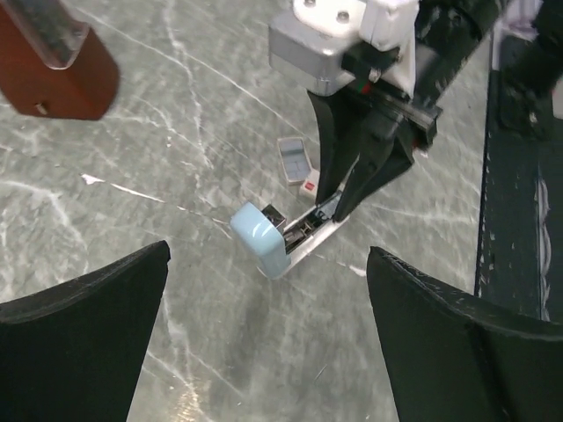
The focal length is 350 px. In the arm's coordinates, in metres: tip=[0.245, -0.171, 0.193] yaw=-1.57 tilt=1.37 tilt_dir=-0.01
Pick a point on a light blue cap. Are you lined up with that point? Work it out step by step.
Light blue cap: at (260, 237)
Where the gripper would land if lowered straight down: (265, 328)
Offset right in the picture ~ -0.003 m
Offset up in the picture ~ 0.015 m
Picture right, in the arm's axes = (cos(yaw), sin(yaw)) = (cos(-1.57), sin(-1.57)) = (0.001, -1.000)
Picture up, in the arm's axes = (-sin(yaw), cos(yaw)) = (1.000, 0.001)
Move = offset right * picture right + offset up * picture up = -0.003 * (0.001, -1.000) + 0.015 * (1.000, 0.001) = (0.015, 0.003) m
Target = tip + move = (0.245, -0.171) + (0.015, 0.003) = (0.260, -0.168) m
Distance to move = sqrt(0.015**2 + 0.003**2) = 0.015 m
Lined up (within 0.02 m)? 0.015 < 0.02, so yes
